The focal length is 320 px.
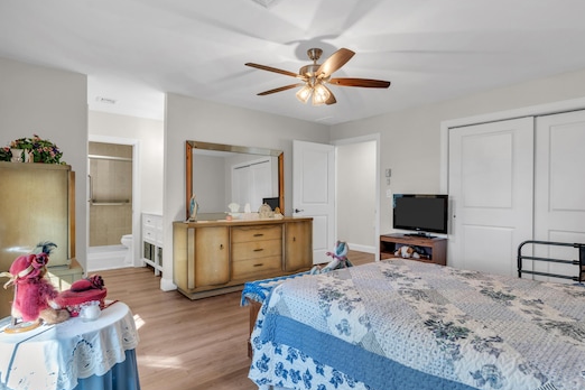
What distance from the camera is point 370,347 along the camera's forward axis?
55.8 inches

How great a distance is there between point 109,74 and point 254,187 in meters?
2.25

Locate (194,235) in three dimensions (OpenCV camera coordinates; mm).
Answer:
(-1144, 479, 3807)

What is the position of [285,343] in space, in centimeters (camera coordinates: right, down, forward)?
(-4, 81, 178)

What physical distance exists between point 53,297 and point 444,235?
4.10 meters

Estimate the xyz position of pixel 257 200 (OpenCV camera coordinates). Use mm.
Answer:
(-518, 75, 4803)

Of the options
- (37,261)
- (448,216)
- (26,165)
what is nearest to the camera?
(37,261)

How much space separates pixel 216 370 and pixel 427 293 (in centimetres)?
153

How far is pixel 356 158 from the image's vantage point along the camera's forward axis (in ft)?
23.8

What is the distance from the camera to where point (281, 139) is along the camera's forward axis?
5125 mm

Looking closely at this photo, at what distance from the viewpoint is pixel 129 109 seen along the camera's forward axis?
188 inches

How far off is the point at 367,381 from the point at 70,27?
3.08m

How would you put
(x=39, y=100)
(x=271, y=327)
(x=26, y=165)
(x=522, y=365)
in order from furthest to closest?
(x=39, y=100) → (x=26, y=165) → (x=271, y=327) → (x=522, y=365)

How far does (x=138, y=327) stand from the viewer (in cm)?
297

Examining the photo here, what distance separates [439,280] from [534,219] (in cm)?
224

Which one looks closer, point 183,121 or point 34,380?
point 34,380

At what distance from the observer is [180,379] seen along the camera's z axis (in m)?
2.18

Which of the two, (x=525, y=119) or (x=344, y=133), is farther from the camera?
(x=344, y=133)

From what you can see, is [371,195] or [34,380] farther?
[371,195]

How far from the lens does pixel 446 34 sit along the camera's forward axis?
2478 mm

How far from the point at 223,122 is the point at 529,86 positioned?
3.67m

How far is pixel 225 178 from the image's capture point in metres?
4.52

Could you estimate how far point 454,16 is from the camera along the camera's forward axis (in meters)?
2.23
